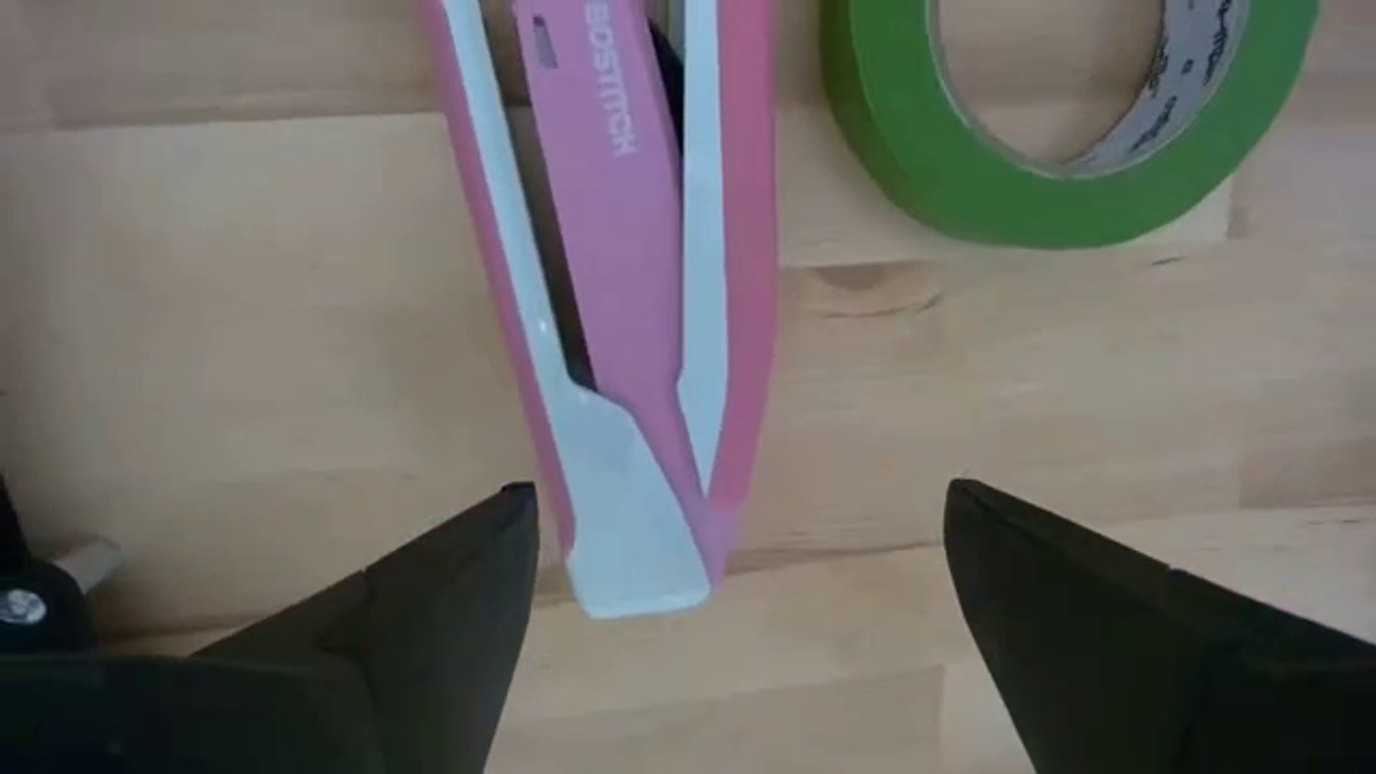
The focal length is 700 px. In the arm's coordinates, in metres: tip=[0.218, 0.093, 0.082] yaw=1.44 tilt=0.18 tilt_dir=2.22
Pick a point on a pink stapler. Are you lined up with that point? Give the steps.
Pink stapler: at (648, 422)
Going straight down, the gripper lands at: (690, 407)
Gap right in the image ~ -0.010 m
Gap up in the image ~ -0.004 m
Image right, in the arm's axes = (cos(yaw), sin(yaw)) = (cos(1.44), sin(1.44)) = (0.130, 0.991)
Image up, in the arm's axes = (-sin(yaw), cos(yaw)) = (-0.991, 0.130)
Move = gap right * image right + gap up * image up = -0.010 * (0.130, 0.991) + (-0.004) * (-0.991, 0.130) = (0.003, -0.010) m
Goal = tip + move = (0.218, 0.093) + (0.003, -0.010) = (0.221, 0.083) m
Length of the move = sqrt(0.003**2 + (-0.010)**2) = 0.010 m
Lined up (within 0.02 m)? 0.010 < 0.02, so yes
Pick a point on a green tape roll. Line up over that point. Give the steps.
Green tape roll: at (996, 196)
Going straight down, the gripper lands at: (690, 407)
Gap right in the image ~ 0.080 m
Gap up in the image ~ 0.052 m
Image right, in the arm's axes = (cos(yaw), sin(yaw)) = (cos(1.44), sin(1.44)) = (0.130, 0.991)
Image up, in the arm's axes = (-sin(yaw), cos(yaw)) = (-0.991, 0.130)
Move = gap right * image right + gap up * image up = 0.080 * (0.130, 0.991) + 0.052 * (-0.991, 0.130) = (-0.041, 0.086) m
Goal = tip + move = (0.218, 0.093) + (-0.041, 0.086) = (0.177, 0.179) m
Length of the move = sqrt((-0.041)**2 + 0.086**2) = 0.095 m
Lined up before moving (within 0.02 m)? 0.095 >= 0.02, so no
